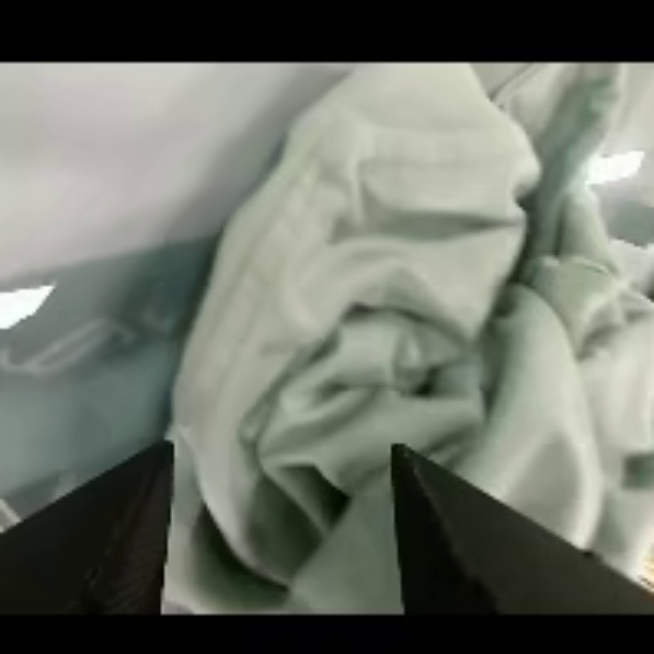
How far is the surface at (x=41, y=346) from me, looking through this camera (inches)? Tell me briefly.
From the viewpoint of this photo, the surface at (x=41, y=346) is 6.3 in away.
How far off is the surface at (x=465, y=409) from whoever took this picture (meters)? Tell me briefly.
The surface at (x=465, y=409) is at a depth of 0.206 m.
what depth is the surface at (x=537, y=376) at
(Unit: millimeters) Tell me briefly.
Measured from the camera, the surface at (x=537, y=376) is 208 mm away.
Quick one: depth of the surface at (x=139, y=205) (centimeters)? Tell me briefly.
Looking through the camera, the surface at (x=139, y=205) is about 16.3 cm away.
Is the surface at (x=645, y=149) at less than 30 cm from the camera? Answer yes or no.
no
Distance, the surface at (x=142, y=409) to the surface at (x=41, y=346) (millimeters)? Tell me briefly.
A string stretched from the surface at (x=142, y=409) to the surface at (x=41, y=346) would measure 42 mm.
